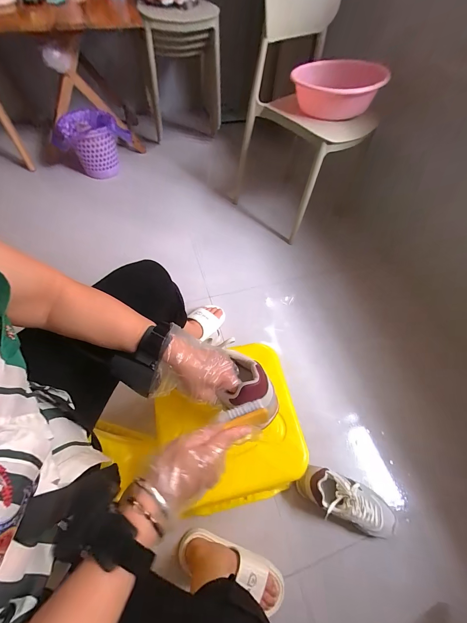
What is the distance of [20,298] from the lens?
301mm

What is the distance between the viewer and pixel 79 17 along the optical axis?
3.662ft

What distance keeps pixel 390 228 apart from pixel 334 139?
669 millimetres

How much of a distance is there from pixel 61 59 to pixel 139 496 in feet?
4.693

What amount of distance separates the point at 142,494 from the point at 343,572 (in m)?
0.633

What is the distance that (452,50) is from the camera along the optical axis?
0.745 metres

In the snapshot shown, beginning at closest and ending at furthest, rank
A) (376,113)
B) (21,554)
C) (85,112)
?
(21,554), (376,113), (85,112)

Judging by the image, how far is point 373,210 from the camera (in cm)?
128.7

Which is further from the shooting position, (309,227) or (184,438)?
(309,227)

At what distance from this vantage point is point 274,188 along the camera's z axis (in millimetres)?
1234

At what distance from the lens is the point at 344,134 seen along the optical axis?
88.1 centimetres

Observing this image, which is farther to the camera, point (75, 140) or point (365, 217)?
point (365, 217)

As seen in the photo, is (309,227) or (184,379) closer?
(184,379)

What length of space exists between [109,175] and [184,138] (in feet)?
1.512

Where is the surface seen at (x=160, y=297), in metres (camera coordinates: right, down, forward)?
(-0.157, -0.030, 0.566)

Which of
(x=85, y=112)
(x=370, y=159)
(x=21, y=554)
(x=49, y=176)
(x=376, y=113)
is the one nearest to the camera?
(x=21, y=554)

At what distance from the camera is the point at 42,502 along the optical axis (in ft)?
0.830

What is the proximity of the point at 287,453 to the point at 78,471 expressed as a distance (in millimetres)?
322

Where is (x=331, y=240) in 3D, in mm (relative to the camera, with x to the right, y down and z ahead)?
(539, -390, 1447)

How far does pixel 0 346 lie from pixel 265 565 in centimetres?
68.7

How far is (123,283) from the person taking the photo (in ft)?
1.775

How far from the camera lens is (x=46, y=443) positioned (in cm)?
22.4

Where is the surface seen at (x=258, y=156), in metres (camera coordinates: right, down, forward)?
(0.110, -0.673, 1.145)
